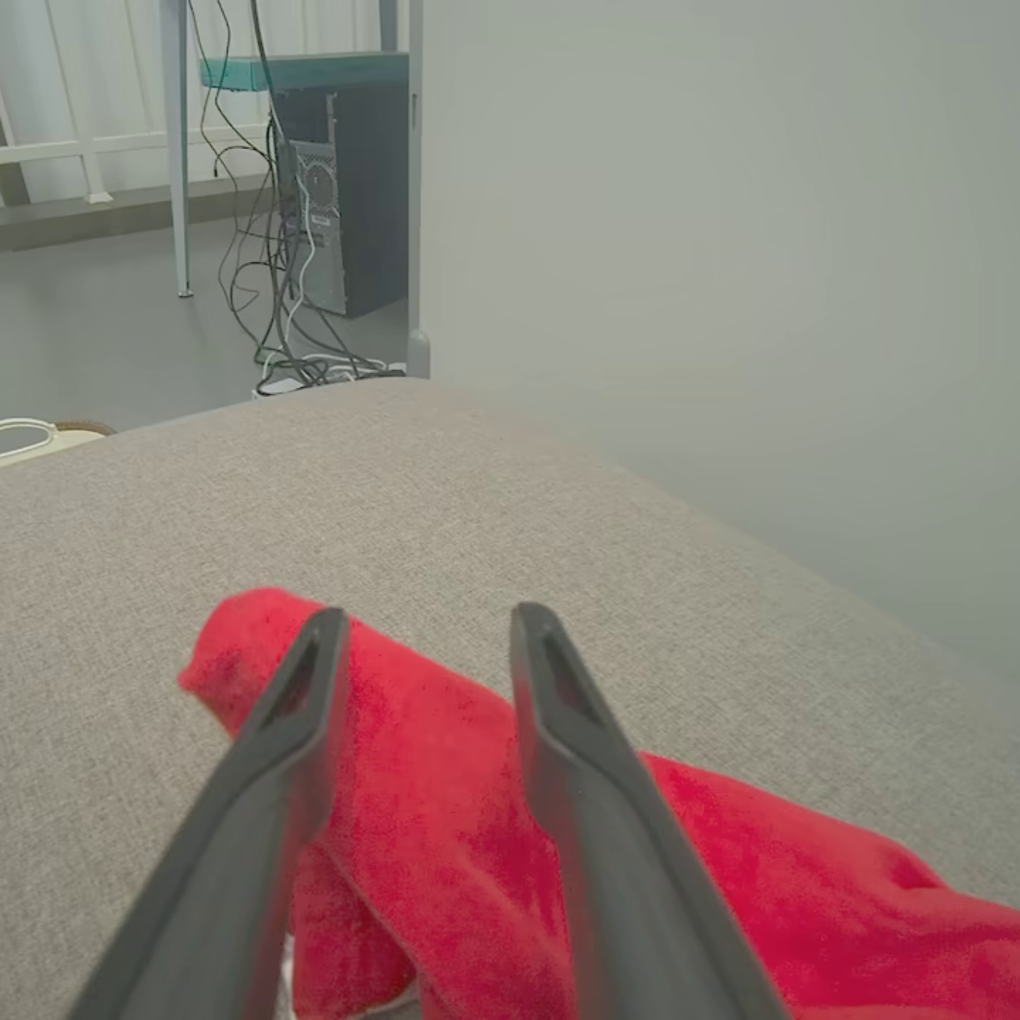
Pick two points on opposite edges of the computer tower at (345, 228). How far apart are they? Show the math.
Actual span ≈ 43.7 cm
Edges: (341, 87), (349, 317)
Span in pixels = sqrt((349 - 341)^2 + (317 - 87)^2) = 230 px
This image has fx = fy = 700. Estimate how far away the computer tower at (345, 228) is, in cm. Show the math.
Depth = focal length * actual span / span in pixels = 700 * 43.7 / 230 = 133.0 cm
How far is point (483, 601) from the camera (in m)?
0.297
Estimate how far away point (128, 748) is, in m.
0.238
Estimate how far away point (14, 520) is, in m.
0.359
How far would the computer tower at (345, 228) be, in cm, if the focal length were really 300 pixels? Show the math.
Depth = focal length * actual span / span in pixels = 300 * 43.7 / 230 = 57.0 cm
